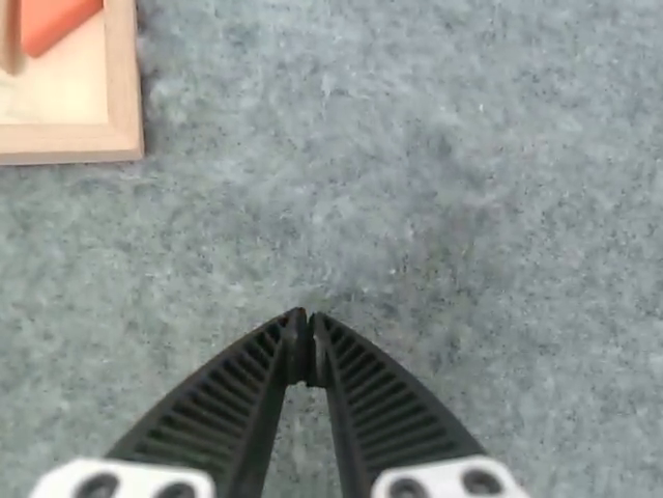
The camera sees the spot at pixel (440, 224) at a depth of 17.4 centimetres.
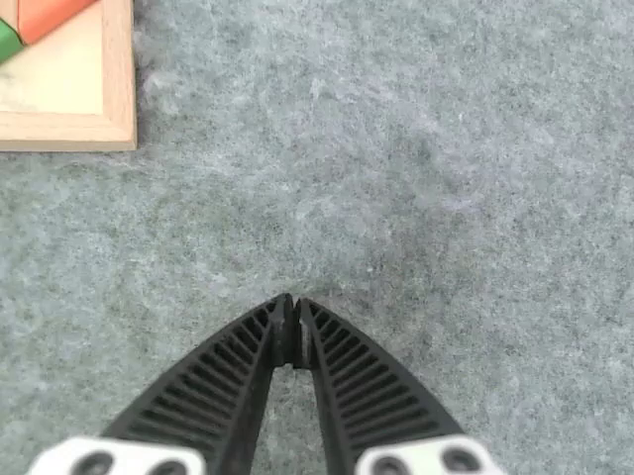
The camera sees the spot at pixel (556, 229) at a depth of 19.3 centimetres.
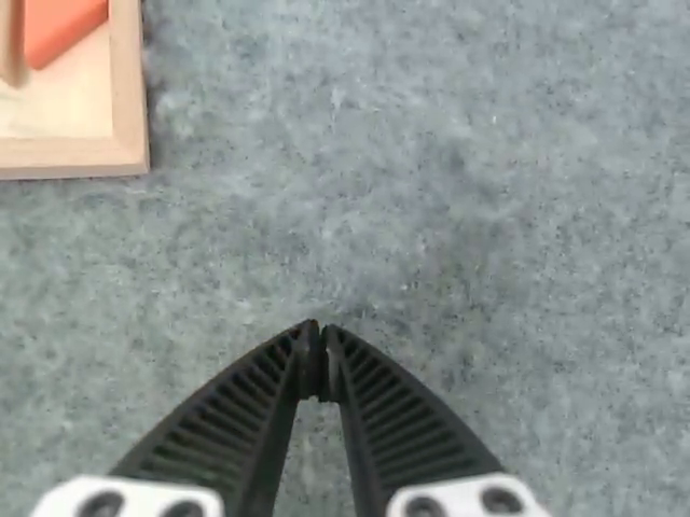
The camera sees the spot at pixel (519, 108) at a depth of 20.2 centimetres.
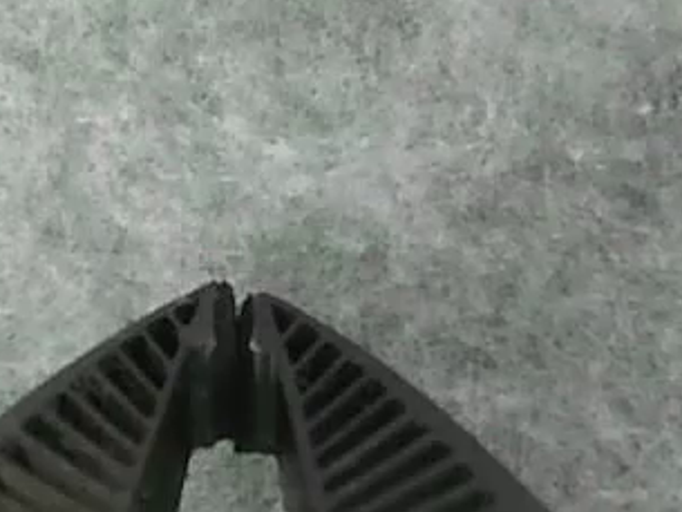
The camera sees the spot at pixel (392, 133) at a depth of 14.1 centimetres.
